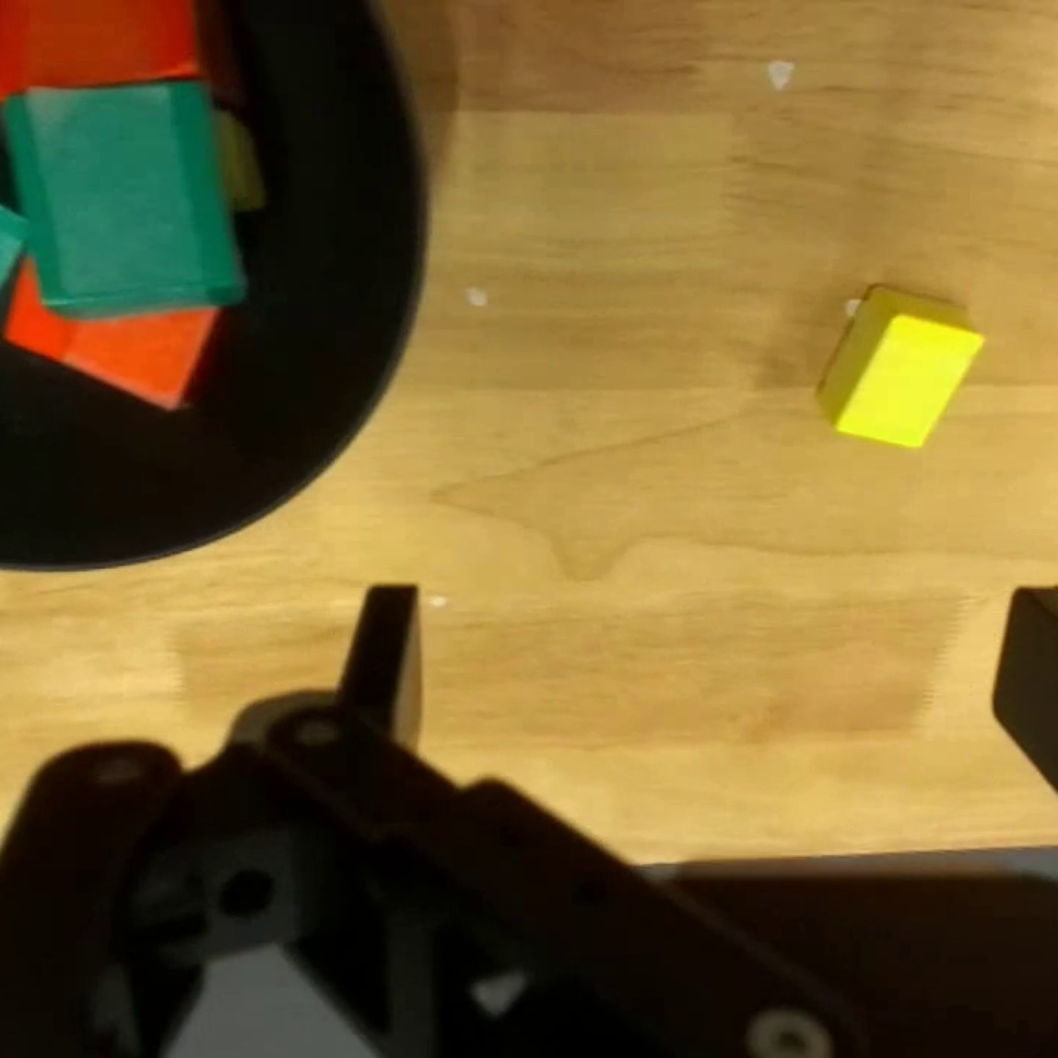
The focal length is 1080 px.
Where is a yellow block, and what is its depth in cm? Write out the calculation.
Location: (911, 343)
Opposite edges: (861, 435), (933, 300)
Apparent span = √((933 − 861)² + (435 − 300)²) = 153 px
True span ≈ 4.0 cm
Distance = focal length × true span / apparent span = 1080 × 4.0 / 153 = 28.2 cm
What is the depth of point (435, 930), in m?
0.093
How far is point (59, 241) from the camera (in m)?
0.207
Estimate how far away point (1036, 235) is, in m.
0.293
